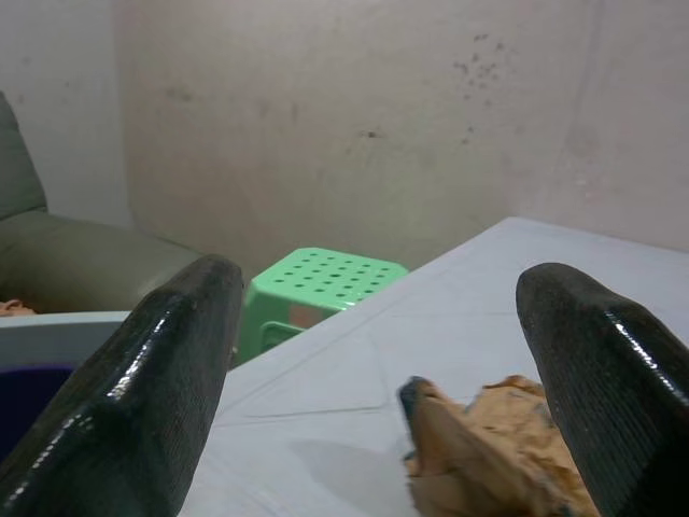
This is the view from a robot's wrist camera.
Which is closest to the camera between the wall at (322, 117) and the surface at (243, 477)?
The surface at (243, 477).

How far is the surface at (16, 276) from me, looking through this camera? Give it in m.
0.911 m.

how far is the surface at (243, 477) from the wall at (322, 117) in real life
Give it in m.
0.895 m.

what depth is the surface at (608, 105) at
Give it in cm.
79.9 cm.

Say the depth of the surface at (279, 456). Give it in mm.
221 mm.

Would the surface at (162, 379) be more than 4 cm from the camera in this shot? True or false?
True.

